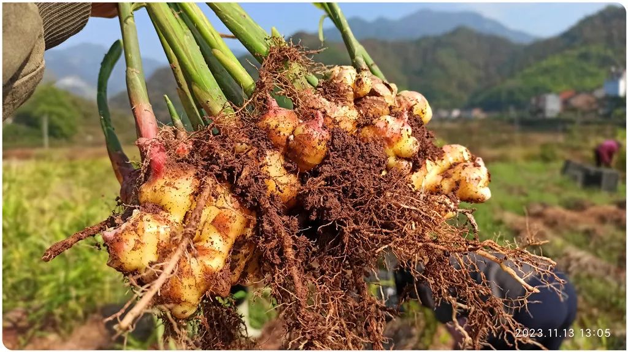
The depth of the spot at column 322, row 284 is 47.2 cm.
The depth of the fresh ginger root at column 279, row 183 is 46.1 cm.
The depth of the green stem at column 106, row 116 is 52.4 cm.
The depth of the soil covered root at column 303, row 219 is 48.1 cm.
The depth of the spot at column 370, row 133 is 48.6 cm.
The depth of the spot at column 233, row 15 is 50.7 cm.
